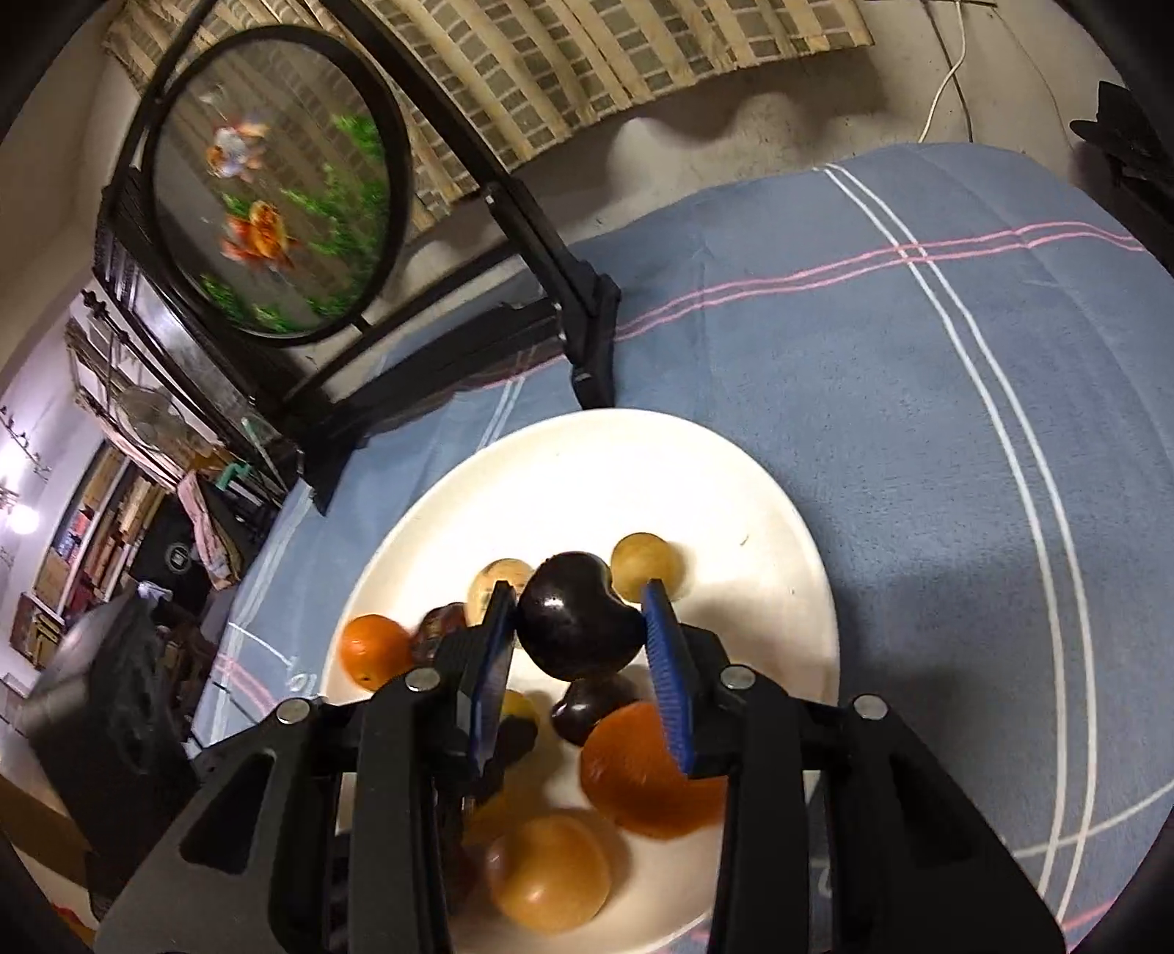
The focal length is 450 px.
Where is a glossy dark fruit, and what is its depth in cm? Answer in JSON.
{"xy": [577, 630], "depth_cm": 10.7}
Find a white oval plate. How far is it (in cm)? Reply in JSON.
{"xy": [577, 481], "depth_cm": 22.5}
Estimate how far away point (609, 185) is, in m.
0.771
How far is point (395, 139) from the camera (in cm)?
20.9
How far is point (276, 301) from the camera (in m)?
0.310
